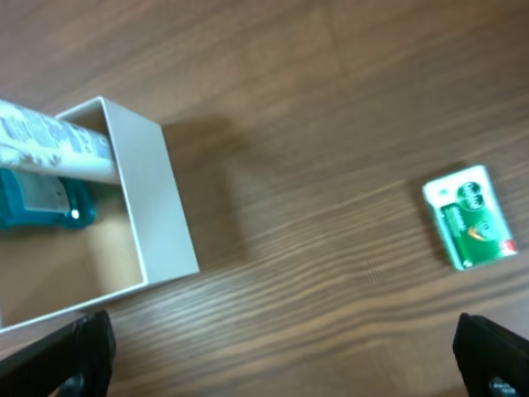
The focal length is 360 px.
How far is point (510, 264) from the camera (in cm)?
34.3
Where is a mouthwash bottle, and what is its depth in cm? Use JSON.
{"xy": [6, 197], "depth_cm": 33.5}
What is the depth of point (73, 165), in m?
0.31
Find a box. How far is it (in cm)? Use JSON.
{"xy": [50, 270], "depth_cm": 43.1}
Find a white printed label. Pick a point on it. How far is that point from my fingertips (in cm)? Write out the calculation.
Where the fingertips would meet: pixel (292, 328), depth ≈ 9.5 cm
White printed label: pixel (43, 191), depth ≈ 38.0 cm
Ahead = object depth - fingertip depth = 38.0 - 9.5 = 28.5 cm
Right of the fingertips ≈ -26.7 cm
Down from the fingertips ≈ -4.1 cm
Distance = √(ahead² + right² + down²) = √(28.5² + (-26.7)² + (-4.1)²) = 39.3 cm
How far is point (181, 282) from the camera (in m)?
0.41
